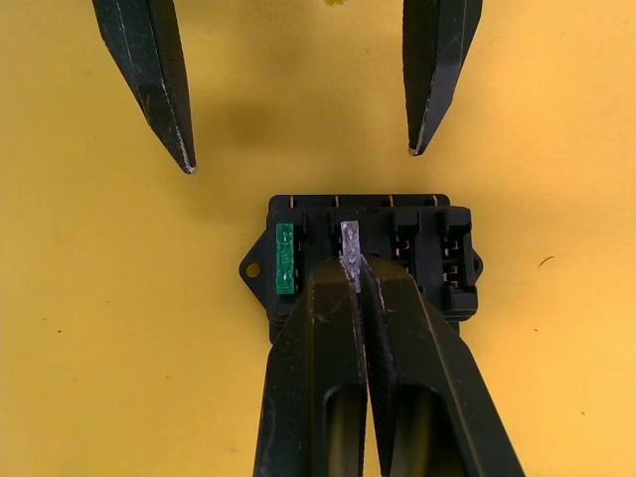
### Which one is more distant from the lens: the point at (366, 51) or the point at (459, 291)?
the point at (366, 51)

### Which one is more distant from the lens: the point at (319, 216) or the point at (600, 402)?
the point at (600, 402)

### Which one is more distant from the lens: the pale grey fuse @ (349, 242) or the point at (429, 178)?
the point at (429, 178)

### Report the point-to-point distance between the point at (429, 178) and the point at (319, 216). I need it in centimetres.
~5cm

